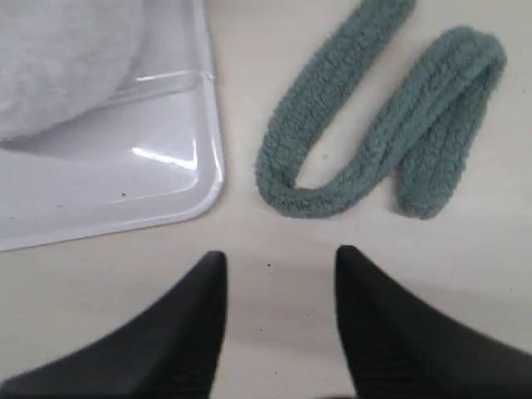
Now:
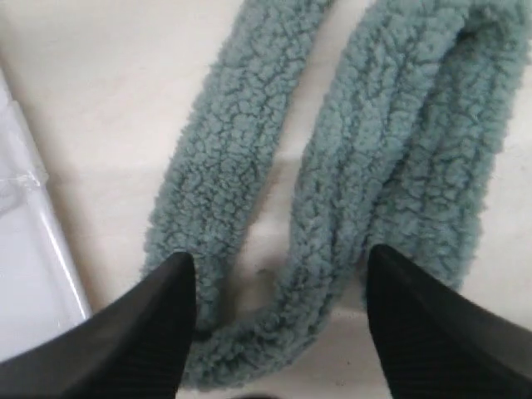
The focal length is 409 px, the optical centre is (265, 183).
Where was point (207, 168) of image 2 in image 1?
[318, 84]
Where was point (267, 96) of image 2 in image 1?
[361, 51]
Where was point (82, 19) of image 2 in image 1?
out of view
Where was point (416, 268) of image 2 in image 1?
on the gripper
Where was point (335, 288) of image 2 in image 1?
[376, 165]
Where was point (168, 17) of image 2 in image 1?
out of view
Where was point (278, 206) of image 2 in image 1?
[347, 121]
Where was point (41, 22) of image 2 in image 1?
out of view
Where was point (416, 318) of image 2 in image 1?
on the gripper
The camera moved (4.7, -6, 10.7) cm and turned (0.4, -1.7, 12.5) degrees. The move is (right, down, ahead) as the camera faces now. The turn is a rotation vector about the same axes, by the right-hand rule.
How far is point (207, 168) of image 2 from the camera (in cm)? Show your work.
In image 1: (318, 84)
Lens distortion: small
With the camera's turn undone = (318, 84) rotated by (-0.4, 1.7, -12.5) degrees = (308, 76)
Parallax in x = 308 - 207 = 101 px
Pixels from centre = 308 - 265 = 43 px
Depth = (focal length · move right - pixels from centre · move ahead) / parallax = (409 · 4.7 - 43 · 10.7) / 101 = (1922.3 - 460.1) / 101 = 1462.2 / 101 = 14.5 cm
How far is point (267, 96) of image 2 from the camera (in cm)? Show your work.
In image 1: (361, 51)
Lens distortion: small
With the camera's turn undone = (361, 51) rotated by (-0.4, 1.7, -12.5) degrees = (343, 34)
Parallax in x = 343 - 267 = 76 px
Pixels from centre = 343 - 265 = 78 px
Depth = (focal length · move right - pixels from centre · move ahead) / parallax = (409 · 4.7 - 78 · 10.7) / 76 = (1922.3 - 834.6) / 76 = 1087.7 / 76 = 14.3 cm
